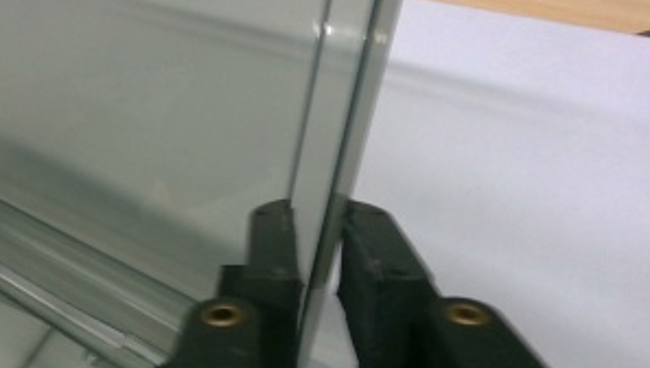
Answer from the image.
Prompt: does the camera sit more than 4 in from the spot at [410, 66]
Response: yes

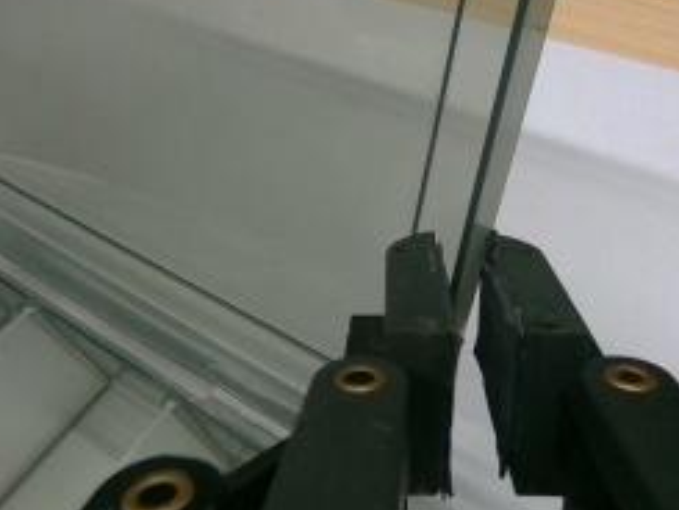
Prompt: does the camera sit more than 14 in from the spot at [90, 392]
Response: no

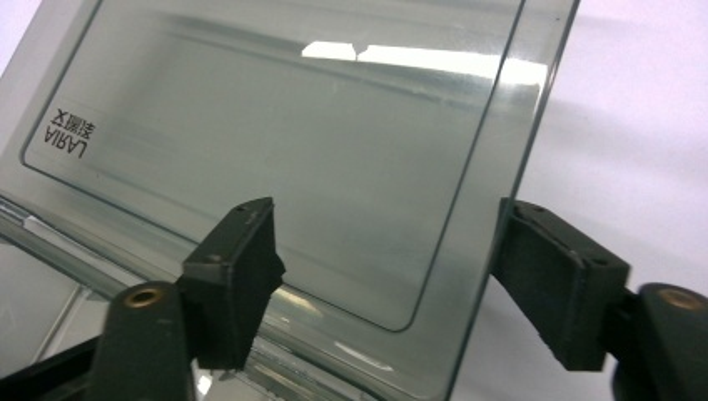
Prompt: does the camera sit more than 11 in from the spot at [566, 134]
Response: no

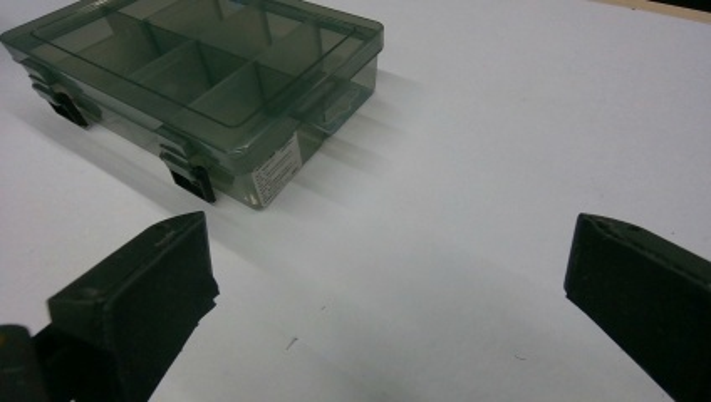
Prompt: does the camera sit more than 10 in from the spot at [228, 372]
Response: no

